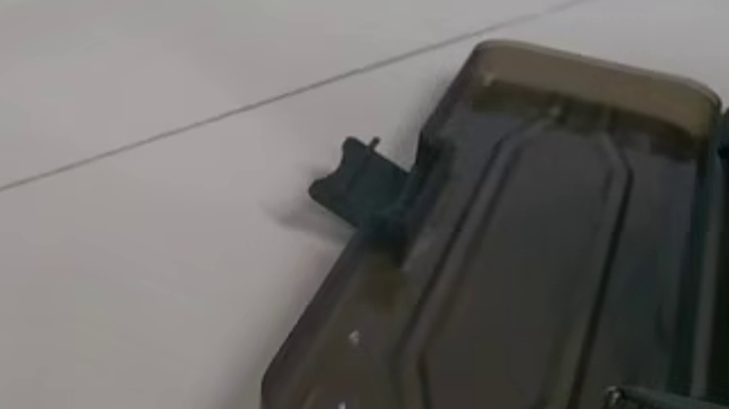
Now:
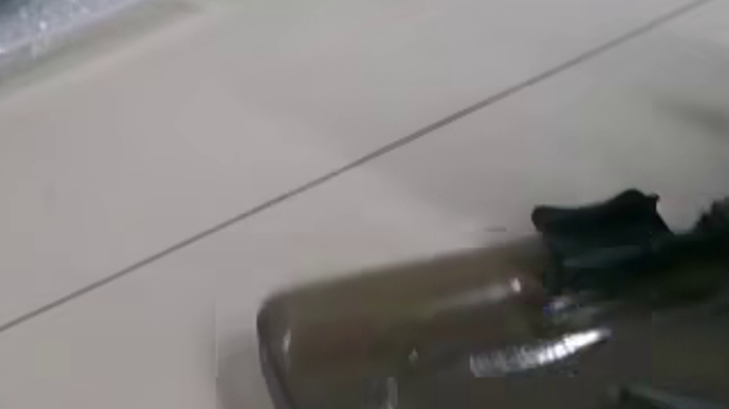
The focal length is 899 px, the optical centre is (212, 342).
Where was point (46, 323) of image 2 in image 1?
[15, 196]
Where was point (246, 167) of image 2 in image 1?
[210, 78]
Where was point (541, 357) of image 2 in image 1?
moved
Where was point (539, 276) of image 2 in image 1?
moved
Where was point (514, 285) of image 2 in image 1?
moved
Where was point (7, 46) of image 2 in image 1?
out of view
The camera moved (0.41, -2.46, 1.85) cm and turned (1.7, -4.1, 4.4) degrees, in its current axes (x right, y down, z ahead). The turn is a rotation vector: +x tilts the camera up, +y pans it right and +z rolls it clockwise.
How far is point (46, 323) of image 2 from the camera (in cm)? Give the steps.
Match in image 1: (15, 196)
Lens distortion: small
With the camera's turn undone = (15, 196) rotated by (-1.7, 4.1, -4.4) degrees = (73, 238)
Shift in y = 238 - 323 = -85 px
Pixels from centre = 238 - 342 = -104 px
Depth = (focal length · move down - pixels from centre · move ahead) / shift = (899 · (-2.46) - (-104) · 1.85) / (-85) = (-2211.54 - (-192.4)) / (-85) = -2019.14 / (-85) = 23.8 cm
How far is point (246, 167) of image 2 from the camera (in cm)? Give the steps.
Match in image 1: (210, 78)
Lens distortion: small
With the camera's turn undone = (210, 78) rotated by (-1.7, 4.1, -4.4) degrees = (255, 105)
Shift in y = 105 - 167 = -62 px
Pixels from centre = 105 - 342 = -237 px
Depth = (focal length · move down - pixels from centre · move ahead) / shift = (899 · (-2.46) - (-237) · 1.85) / (-62) = (-2211.54 - (-438.45)) / (-62) = -1773.09 / (-62) = 28.6 cm
